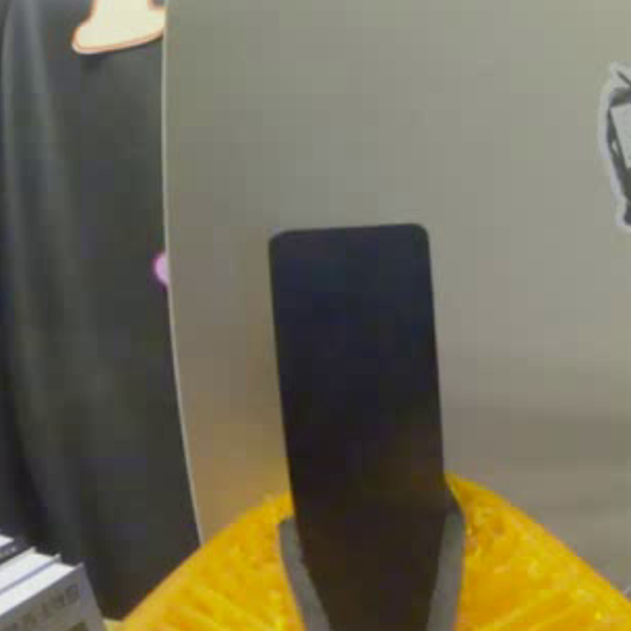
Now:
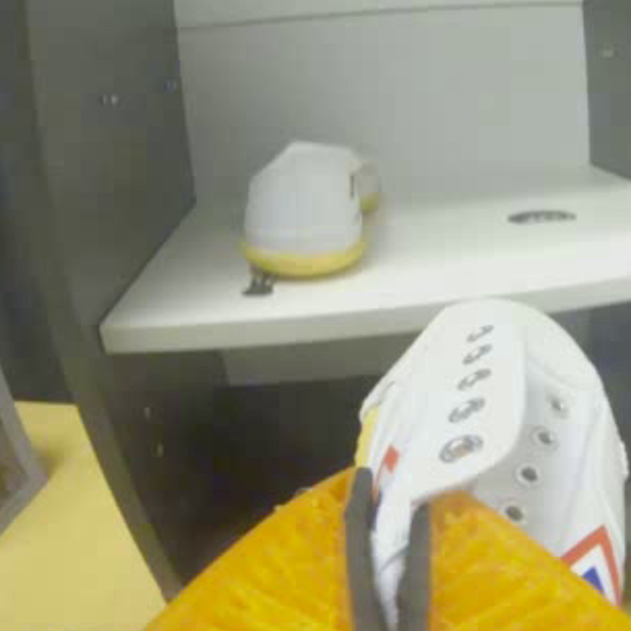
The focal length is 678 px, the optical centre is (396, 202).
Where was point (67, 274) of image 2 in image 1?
out of view
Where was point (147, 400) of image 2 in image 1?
out of view
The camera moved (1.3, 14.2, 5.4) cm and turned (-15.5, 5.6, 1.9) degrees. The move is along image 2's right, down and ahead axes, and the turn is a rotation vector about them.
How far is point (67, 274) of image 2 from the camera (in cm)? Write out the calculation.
In image 1: out of view, so can't triangulate
Depth by eye: about 26.3 cm
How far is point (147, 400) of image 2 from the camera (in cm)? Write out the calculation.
In image 1: out of view, so can't triangulate
Depth by eye: about 34.5 cm
